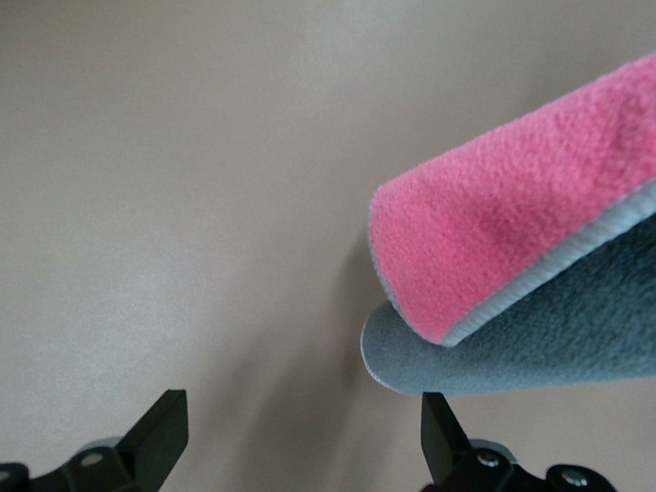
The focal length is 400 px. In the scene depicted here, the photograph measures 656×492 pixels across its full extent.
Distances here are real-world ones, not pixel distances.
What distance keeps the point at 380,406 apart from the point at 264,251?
0.513 feet

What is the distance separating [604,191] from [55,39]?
0.380 meters

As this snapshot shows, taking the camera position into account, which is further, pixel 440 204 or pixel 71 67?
pixel 71 67

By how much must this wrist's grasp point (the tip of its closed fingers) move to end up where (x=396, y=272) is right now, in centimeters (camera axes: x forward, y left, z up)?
(0.9, -3.9, 5.3)

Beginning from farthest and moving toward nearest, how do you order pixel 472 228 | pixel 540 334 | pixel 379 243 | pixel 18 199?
pixel 18 199, pixel 540 334, pixel 379 243, pixel 472 228

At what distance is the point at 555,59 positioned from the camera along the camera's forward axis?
0.471 m

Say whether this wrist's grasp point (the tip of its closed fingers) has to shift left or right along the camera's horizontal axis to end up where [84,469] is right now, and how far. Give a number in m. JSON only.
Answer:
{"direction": "left", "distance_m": 0.052}

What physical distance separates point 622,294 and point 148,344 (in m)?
0.287

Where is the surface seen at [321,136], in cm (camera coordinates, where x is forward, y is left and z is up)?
(35.7, 0.9, 10.2)

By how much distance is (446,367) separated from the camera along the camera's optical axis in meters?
0.228

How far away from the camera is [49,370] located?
10.24 inches

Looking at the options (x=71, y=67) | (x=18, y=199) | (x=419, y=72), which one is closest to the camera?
(x=18, y=199)

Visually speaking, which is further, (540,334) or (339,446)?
(339,446)

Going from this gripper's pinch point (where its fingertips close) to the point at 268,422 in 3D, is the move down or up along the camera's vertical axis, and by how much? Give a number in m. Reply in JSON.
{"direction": "down", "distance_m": 0.065}

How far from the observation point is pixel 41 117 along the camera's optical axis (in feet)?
0.958

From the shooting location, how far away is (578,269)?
0.193 meters

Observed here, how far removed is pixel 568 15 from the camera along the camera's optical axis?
49.5 centimetres

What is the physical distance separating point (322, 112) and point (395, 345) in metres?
0.224

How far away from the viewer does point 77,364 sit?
0.265 meters

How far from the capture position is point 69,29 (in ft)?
1.021

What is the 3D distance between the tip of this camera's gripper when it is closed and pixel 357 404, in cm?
16.6

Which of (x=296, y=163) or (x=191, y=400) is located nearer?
(x=191, y=400)

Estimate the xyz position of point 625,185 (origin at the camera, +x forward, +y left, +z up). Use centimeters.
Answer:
(11.1, -8.3, 1.8)

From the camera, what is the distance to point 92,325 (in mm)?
273

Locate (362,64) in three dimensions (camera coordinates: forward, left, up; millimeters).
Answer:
(388, -31, 183)

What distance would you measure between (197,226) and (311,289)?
0.103m

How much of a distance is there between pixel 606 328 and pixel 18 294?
0.349 metres
